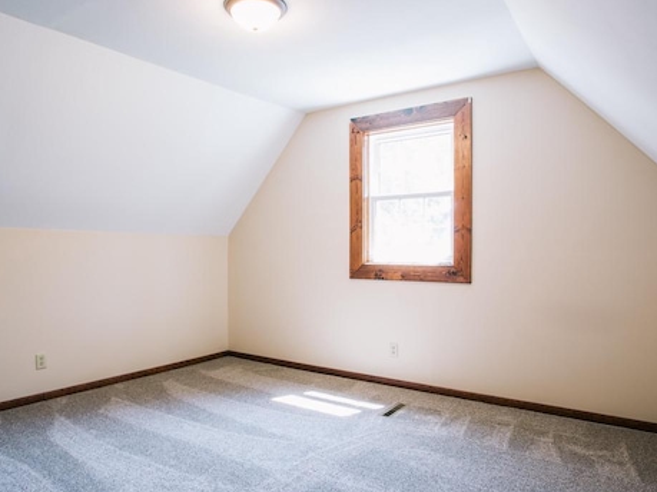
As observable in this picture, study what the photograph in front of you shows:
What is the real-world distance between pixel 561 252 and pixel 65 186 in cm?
345

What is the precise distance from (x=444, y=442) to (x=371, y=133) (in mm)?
2455

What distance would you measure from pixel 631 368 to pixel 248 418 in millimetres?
2446

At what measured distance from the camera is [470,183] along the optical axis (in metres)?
3.61

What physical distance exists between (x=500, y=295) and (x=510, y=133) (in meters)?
1.13

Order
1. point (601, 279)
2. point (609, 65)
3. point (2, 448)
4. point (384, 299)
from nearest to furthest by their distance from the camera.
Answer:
point (609, 65) → point (2, 448) → point (601, 279) → point (384, 299)

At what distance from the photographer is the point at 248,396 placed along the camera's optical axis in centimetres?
364

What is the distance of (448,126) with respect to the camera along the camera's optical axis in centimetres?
378

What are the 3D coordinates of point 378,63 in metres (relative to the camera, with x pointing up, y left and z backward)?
(1.18, -0.32, -3.23)

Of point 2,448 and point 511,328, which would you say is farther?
point 511,328

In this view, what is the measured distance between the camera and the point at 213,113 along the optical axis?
12.4 feet

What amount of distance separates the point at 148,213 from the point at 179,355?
138cm

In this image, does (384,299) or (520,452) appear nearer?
(520,452)

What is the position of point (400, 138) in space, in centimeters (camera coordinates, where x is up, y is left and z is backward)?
(87, -58, -404)

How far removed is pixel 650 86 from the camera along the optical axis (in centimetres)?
198

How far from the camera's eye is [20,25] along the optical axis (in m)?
2.52

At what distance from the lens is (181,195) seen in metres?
4.23

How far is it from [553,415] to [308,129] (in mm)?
2998

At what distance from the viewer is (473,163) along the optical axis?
3612mm

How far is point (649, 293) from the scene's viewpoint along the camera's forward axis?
2998 millimetres

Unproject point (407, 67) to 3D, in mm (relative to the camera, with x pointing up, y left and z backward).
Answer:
(1180, -521, -3320)

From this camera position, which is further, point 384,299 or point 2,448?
point 384,299

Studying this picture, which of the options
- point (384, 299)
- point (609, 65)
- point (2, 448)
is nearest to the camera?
point (609, 65)
